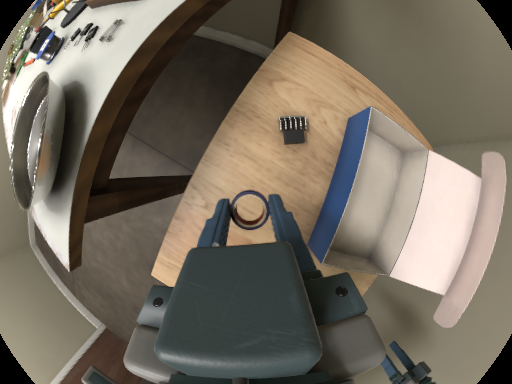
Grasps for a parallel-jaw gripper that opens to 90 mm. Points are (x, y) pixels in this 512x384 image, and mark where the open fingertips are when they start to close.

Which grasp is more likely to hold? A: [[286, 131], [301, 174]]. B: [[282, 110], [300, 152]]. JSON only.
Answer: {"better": "B", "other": "finger_hits_object"}

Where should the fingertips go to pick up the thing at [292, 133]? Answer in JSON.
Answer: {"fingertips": [[271, 131], [311, 130]]}

